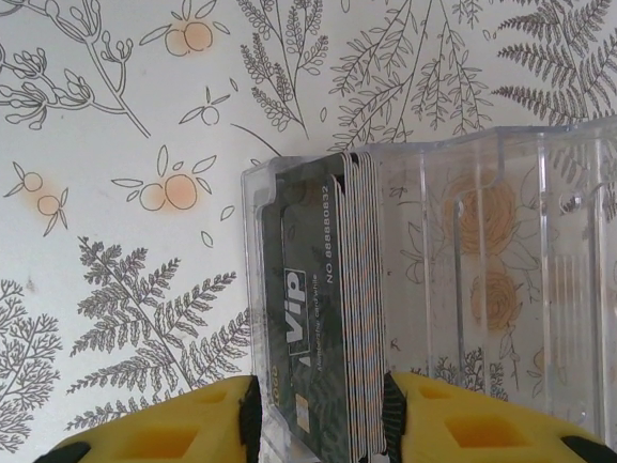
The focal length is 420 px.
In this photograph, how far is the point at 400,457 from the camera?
8.0cm

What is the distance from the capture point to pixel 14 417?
0.459 feet

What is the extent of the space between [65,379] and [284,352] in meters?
0.076

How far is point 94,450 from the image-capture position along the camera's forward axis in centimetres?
6.3

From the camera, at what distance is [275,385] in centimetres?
15.3

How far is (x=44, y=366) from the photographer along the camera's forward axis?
0.142 metres

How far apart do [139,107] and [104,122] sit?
1.3cm

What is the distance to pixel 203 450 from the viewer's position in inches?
2.43

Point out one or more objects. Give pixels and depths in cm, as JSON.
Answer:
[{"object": "card holder", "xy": [508, 289], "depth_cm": 19.2}]

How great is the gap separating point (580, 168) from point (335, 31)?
0.138 m

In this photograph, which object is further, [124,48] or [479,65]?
[479,65]

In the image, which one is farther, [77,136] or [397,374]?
[77,136]

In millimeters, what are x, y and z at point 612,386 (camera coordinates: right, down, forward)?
(157, 80, 209)

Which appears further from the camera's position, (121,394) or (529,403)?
(529,403)

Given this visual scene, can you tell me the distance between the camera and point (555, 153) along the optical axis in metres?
0.198

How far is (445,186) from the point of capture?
18.2 cm

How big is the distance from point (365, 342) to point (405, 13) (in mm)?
141

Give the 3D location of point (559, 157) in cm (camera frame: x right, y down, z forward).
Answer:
(12.2, -3.6, 19.9)
